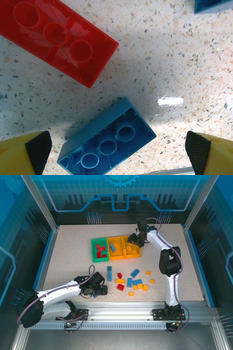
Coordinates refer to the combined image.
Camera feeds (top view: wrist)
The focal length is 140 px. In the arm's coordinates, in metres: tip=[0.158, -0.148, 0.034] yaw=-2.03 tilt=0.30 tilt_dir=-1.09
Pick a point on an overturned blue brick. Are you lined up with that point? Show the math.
Overturned blue brick: at (109, 144)
Going straight down, the gripper lands at: (115, 130)
Error right in the image ~ -0.004 m
Error up in the image ~ -0.012 m
Image right, in the arm's axes = (cos(yaw), sin(yaw)) = (cos(-2.03), sin(-2.03)) = (-0.443, -0.896)
Image up, in the arm's axes = (-sin(yaw), cos(yaw)) = (0.896, -0.443)
Move = error right * image right + error up * image up = -0.004 * (-0.443, -0.896) + (-0.012) * (0.896, -0.443) = (-0.009, 0.009) m
Target = tip + move = (0.158, -0.148) + (-0.009, 0.009) = (0.149, -0.139) m
Length of the move = sqrt((-0.009)**2 + 0.009**2) = 0.013 m
Lined up (within 0.02 m)? 0.013 < 0.02, so yes
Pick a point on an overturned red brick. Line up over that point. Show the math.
Overturned red brick: at (55, 34)
Going straight down, the gripper lands at: (115, 130)
Error right in the image ~ -0.035 m
Error up in the image ~ 0.065 m
Image right, in the arm's axes = (cos(yaw), sin(yaw)) = (cos(-2.03), sin(-2.03)) = (-0.443, -0.896)
Image up, in the arm's axes = (-sin(yaw), cos(yaw)) = (0.896, -0.443)
Move = error right * image right + error up * image up = -0.035 * (-0.443, -0.896) + 0.065 * (0.896, -0.443) = (0.074, 0.003) m
Target = tip + move = (0.158, -0.148) + (0.074, 0.003) = (0.232, -0.145) m
Length of the move = sqrt(0.074**2 + 0.003**2) = 0.074 m
Lined up to begin with (within 0.02 m)? 0.074 >= 0.02, so no
